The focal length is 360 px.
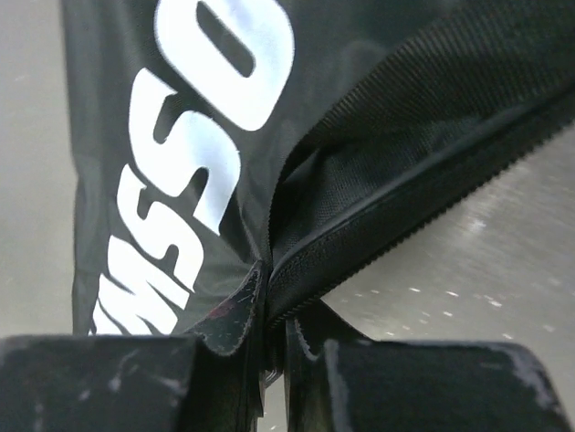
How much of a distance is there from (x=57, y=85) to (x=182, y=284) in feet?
0.41

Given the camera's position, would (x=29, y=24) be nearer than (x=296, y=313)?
No

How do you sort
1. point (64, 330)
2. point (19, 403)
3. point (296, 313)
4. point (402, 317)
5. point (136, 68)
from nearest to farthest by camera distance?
point (19, 403), point (296, 313), point (136, 68), point (402, 317), point (64, 330)

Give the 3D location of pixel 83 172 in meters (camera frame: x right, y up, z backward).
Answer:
(-0.116, 0.025, -0.201)

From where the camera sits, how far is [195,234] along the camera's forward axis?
162 mm

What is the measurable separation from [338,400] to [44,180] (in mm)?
250

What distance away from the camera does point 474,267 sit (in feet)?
0.49

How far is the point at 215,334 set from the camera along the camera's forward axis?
0.08 metres

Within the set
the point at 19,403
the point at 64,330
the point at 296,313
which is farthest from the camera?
the point at 64,330

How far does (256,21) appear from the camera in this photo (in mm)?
122

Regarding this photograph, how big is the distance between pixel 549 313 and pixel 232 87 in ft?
0.52

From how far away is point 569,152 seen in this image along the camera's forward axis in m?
0.12

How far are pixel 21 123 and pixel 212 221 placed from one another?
0.15 meters

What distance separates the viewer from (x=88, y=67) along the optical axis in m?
0.17

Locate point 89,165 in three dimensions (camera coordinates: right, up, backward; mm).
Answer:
(-108, 27, -193)

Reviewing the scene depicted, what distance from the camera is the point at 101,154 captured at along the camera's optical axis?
18.1 cm

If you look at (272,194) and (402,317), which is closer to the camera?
(272,194)

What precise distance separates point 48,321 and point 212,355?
1.088 feet

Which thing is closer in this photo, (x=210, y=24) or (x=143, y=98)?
(x=210, y=24)

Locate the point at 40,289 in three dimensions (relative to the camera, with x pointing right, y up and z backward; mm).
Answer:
(-195, -58, -277)

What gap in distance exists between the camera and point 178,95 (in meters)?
0.14

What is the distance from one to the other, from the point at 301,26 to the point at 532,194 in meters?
0.10

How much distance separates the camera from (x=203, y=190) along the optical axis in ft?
0.50
